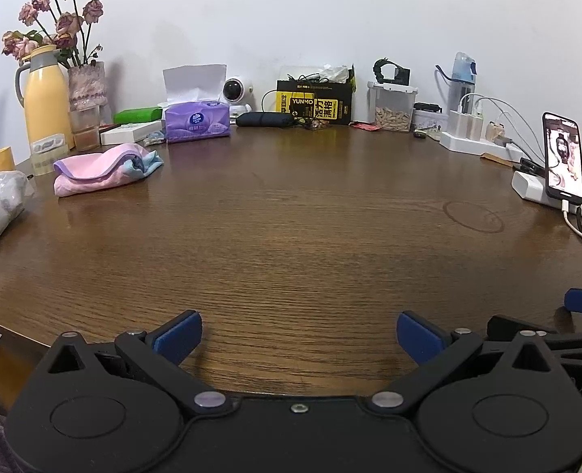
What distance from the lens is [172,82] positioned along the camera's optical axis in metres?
0.529

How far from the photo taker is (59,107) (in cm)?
53.9

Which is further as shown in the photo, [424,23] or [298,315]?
[424,23]

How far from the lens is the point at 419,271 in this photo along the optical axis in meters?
0.224

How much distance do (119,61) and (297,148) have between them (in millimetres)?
715

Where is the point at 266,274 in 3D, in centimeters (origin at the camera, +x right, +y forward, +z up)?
(-1.8, 22.0, -2.8)

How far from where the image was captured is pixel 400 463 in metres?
0.039

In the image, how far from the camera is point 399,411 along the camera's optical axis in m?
0.053

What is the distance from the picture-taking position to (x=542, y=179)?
1.195ft

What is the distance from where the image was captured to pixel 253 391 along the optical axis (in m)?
0.138

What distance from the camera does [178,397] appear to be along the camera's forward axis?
0.058 m

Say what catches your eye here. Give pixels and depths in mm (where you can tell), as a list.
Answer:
- clear container (391, 107)
- folded pink cloth (103, 168): 347 mm
- purple tissue pack (196, 119): 553 mm
- black-and-yellow box (314, 101): 716 mm

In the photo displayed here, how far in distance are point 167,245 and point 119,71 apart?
85.1cm

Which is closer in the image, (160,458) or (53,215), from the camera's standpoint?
(160,458)

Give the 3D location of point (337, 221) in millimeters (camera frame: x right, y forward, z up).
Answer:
(45, 290, 15)

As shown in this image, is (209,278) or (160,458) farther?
(209,278)

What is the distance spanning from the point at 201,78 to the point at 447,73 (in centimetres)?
66.6

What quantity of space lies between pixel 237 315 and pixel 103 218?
0.708 feet
